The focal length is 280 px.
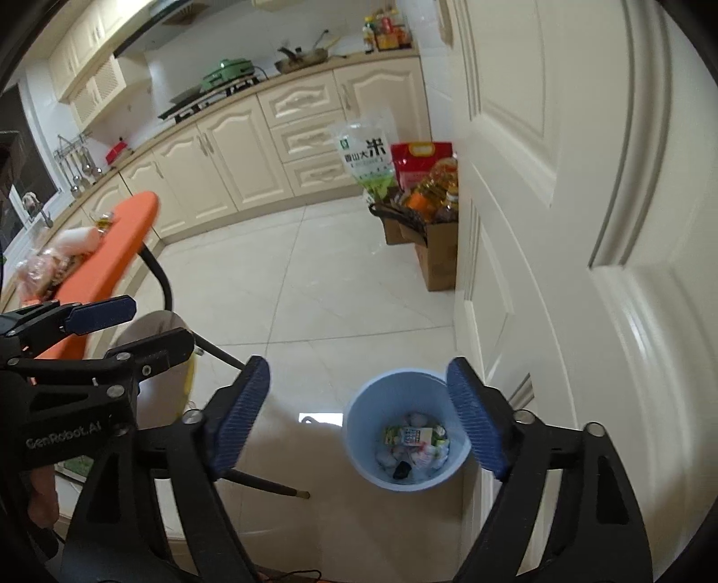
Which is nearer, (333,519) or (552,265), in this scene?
(552,265)

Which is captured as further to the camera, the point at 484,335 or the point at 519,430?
the point at 484,335

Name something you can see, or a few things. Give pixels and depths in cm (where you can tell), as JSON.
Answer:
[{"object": "bin", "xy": [359, 417], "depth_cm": 56.6}, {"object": "bag", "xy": [41, 269]}, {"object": "table", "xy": [108, 251]}, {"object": "carton", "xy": [409, 436], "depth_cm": 65.5}, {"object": "roll", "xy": [81, 238]}]

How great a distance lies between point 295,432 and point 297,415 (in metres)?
0.063

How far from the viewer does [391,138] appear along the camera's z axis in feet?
4.181

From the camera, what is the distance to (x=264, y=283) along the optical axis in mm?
1300

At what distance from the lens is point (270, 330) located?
110.4 cm

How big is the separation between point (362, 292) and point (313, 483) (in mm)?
748

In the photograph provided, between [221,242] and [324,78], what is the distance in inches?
46.66

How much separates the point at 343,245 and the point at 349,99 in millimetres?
780

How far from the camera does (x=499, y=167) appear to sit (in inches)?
11.22

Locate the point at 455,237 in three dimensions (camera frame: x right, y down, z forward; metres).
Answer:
(0.313, -0.167, 0.848)

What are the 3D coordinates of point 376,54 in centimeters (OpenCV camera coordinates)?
(9.3, -115.5, 100.7)

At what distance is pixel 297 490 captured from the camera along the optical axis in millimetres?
635

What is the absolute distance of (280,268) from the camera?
1.338 metres

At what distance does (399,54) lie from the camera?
39.06 inches

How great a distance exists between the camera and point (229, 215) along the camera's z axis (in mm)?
1739

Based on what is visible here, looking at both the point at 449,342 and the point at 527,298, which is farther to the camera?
the point at 449,342
